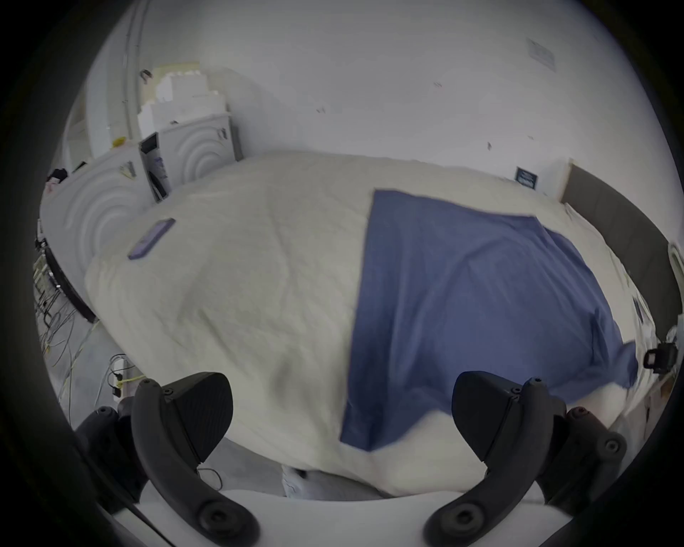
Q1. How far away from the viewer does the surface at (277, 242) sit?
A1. about 13.0 inches

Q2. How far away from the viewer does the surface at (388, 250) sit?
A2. about 12.2 inches

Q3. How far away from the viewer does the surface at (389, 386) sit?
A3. about 6.7 inches

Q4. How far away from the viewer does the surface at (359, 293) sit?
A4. about 9.9 inches

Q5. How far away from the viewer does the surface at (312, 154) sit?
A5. about 36.6 inches

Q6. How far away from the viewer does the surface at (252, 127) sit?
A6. about 41.1 inches

